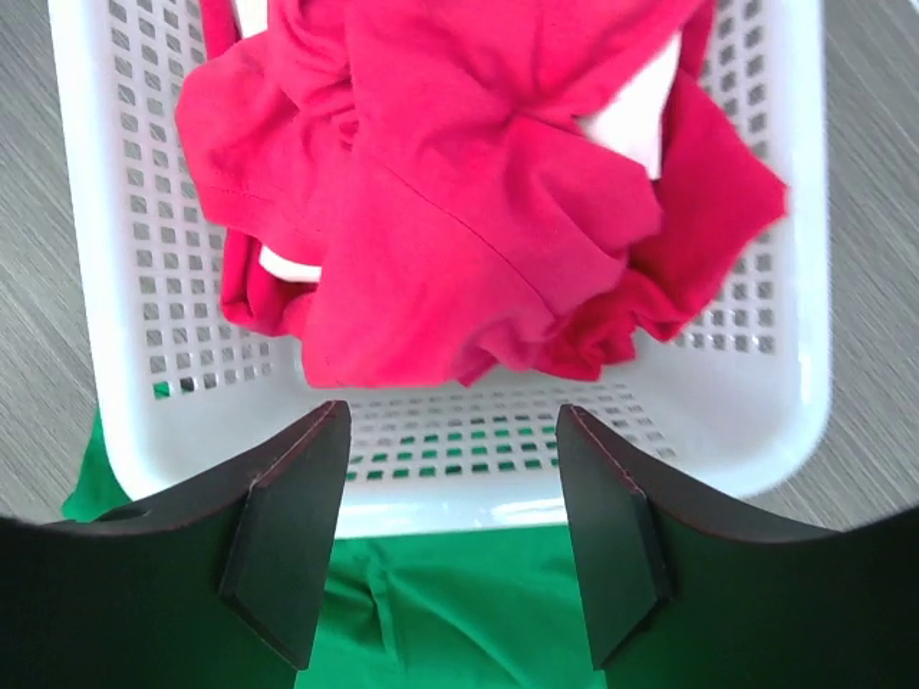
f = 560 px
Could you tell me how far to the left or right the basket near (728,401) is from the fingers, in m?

right: 0.114 m

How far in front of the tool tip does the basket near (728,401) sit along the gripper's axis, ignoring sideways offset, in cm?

4.9 cm

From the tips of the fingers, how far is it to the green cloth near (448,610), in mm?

197 mm

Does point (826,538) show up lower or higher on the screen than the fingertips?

lower

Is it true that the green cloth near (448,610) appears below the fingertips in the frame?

yes

